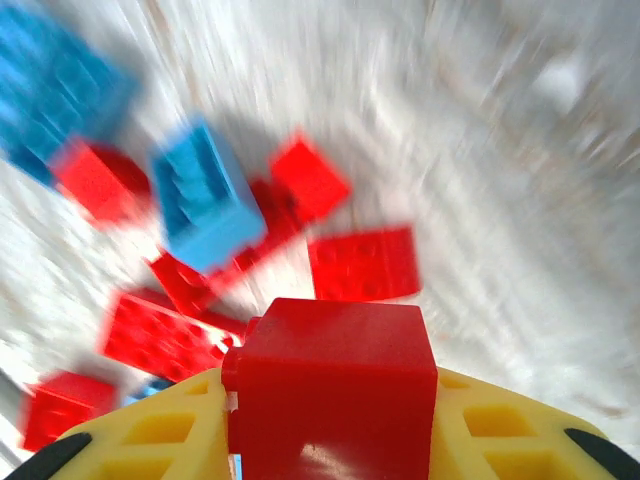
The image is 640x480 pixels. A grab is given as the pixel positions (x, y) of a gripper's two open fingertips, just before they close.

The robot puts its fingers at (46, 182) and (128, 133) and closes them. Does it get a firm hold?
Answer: Yes

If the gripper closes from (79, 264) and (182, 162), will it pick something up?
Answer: No

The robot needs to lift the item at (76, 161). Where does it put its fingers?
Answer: [[68, 221], [137, 150]]

